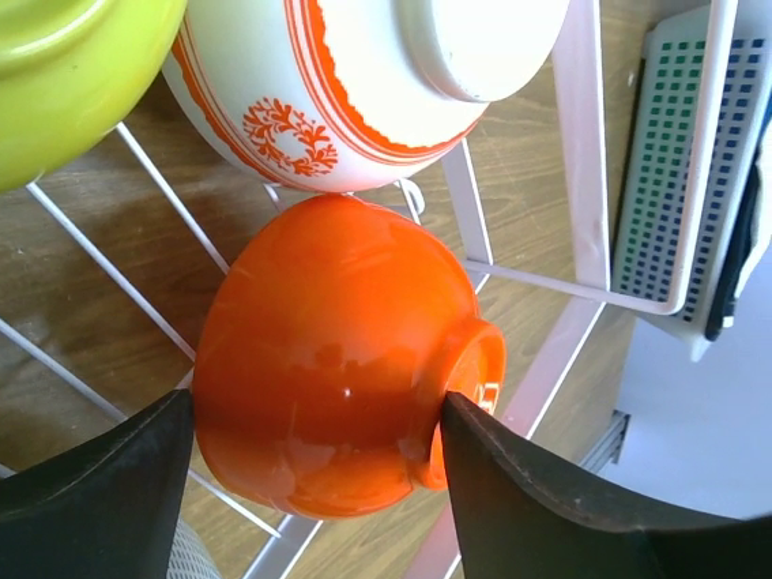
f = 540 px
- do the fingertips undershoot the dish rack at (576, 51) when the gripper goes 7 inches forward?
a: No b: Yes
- a
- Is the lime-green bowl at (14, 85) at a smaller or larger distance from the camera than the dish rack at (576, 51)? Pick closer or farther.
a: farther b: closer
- b
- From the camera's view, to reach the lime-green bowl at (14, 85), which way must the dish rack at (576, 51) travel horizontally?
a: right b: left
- b
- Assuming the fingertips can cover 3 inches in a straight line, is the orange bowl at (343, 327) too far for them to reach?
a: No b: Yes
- a
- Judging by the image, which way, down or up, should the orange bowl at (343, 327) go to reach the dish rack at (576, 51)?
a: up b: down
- a
